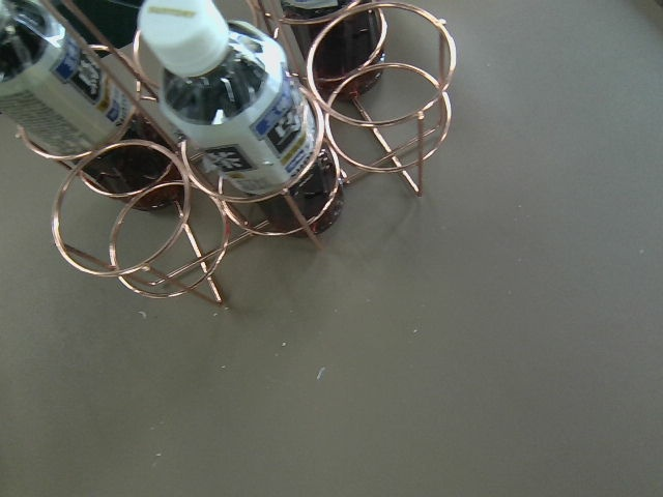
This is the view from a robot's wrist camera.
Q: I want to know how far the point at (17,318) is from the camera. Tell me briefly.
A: The point at (17,318) sits 40.3 centimeters from the camera.
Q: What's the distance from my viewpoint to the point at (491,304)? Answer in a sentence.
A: Relative to the camera, the point at (491,304) sits at a depth of 34.4 centimeters.
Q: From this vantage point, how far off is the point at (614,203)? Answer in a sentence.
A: The camera is separated from the point at (614,203) by 35.1 centimeters.
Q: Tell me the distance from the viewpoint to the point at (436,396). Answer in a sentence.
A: Measured from the camera, the point at (436,396) is 33.1 centimeters away.
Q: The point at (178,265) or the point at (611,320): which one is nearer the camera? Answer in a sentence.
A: Checking the point at (178,265) against the point at (611,320), the one with less depth is the point at (611,320).
